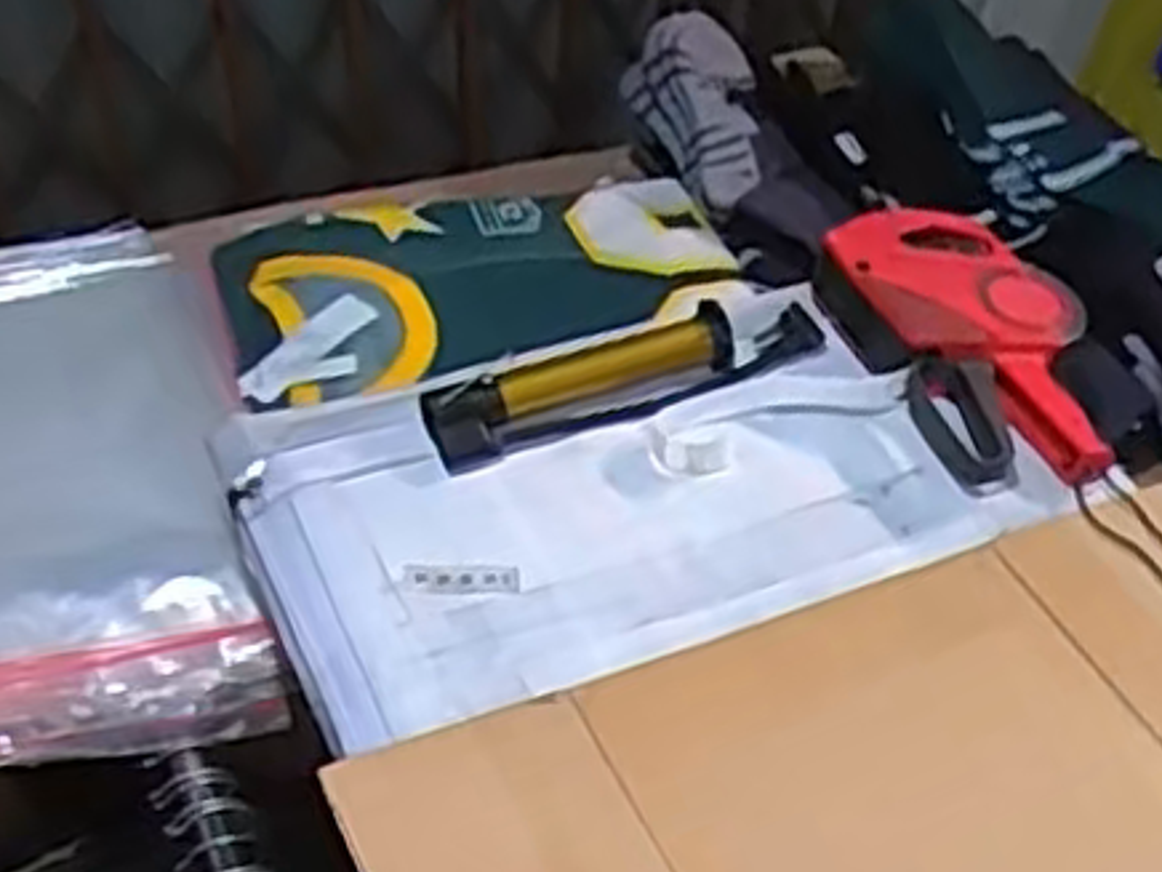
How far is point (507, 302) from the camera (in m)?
1.094
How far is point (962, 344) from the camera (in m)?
0.916
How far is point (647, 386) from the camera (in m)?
0.889
